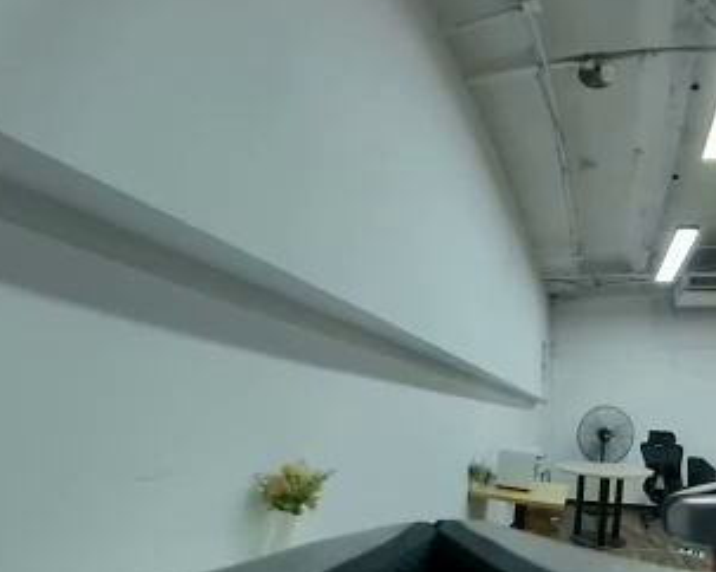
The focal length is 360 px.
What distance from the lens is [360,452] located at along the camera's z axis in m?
1.143

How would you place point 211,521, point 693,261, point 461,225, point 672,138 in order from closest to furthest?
1. point 211,521
2. point 461,225
3. point 672,138
4. point 693,261

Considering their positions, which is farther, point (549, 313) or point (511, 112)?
point (549, 313)

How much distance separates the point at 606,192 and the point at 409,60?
2623 mm

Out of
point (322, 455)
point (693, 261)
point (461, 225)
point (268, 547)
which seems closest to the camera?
point (268, 547)

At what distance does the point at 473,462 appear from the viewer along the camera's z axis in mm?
2077

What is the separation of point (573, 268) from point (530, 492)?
3.124 meters

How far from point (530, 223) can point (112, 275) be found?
11.720 ft

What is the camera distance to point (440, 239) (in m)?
1.455

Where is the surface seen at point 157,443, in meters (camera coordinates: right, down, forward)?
(-0.409, 0.289, 0.638)

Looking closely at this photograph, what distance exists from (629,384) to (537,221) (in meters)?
2.862

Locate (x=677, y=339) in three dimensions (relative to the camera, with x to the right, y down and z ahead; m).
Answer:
(4.501, 0.583, 3.789)

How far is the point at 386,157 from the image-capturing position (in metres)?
1.150

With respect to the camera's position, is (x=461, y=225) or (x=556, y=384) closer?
(x=461, y=225)

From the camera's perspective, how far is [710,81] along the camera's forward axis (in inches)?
64.12

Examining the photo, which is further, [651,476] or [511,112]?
[651,476]

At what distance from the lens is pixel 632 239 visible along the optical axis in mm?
3423

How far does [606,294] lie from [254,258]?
542.7 cm

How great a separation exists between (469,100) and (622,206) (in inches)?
88.26

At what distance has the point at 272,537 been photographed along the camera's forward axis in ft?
2.619

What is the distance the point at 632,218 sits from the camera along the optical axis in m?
3.108

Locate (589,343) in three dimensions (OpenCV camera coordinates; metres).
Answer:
(3.312, 0.746, 4.386)

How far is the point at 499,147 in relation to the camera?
256.9cm
